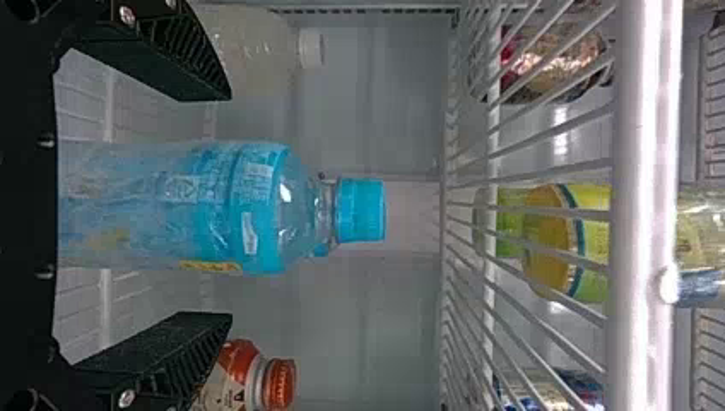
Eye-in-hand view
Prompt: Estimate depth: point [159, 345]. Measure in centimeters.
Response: 13.2cm

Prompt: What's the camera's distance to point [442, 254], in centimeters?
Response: 43.3cm

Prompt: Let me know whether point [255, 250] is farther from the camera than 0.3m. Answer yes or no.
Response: no

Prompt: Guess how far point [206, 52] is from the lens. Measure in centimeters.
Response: 16.0cm

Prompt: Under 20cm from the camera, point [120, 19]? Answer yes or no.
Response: yes

